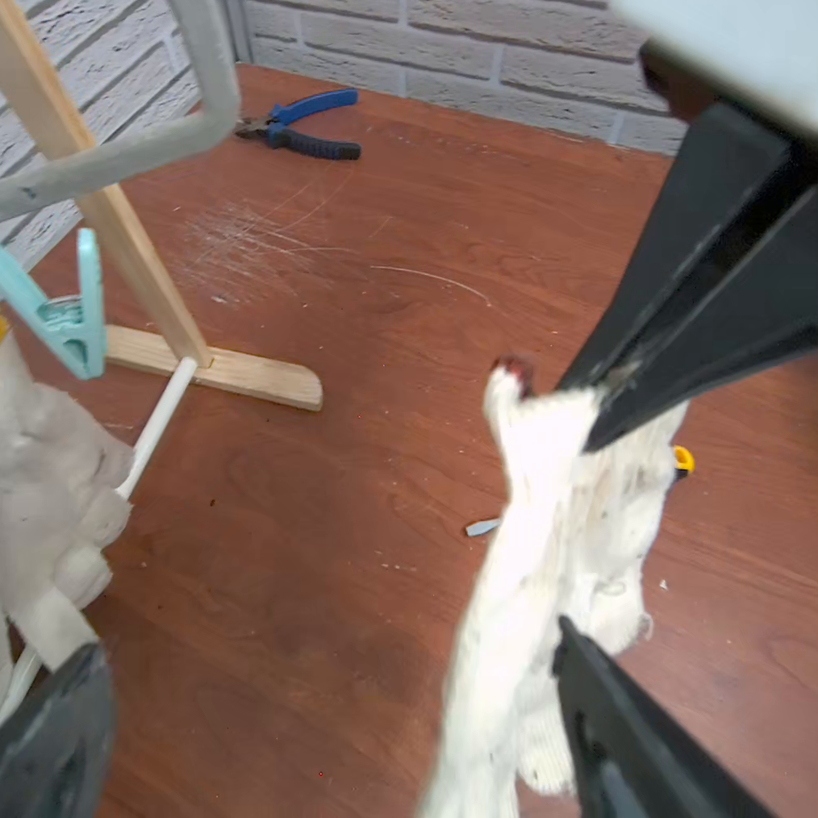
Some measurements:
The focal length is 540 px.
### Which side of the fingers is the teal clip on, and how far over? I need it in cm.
Left by 10.0 cm.

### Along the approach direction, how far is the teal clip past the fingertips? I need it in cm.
~11.8 cm.

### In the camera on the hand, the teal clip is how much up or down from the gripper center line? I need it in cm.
Up by 0.7 cm.

